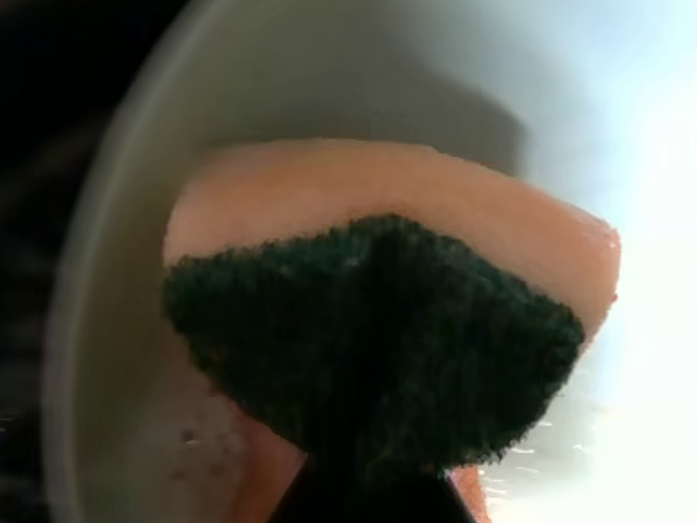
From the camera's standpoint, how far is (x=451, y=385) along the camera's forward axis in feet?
0.233

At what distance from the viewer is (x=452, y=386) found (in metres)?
0.071

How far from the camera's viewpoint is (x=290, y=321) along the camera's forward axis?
0.072 meters

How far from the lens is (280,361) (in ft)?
0.241

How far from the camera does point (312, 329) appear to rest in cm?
7.2
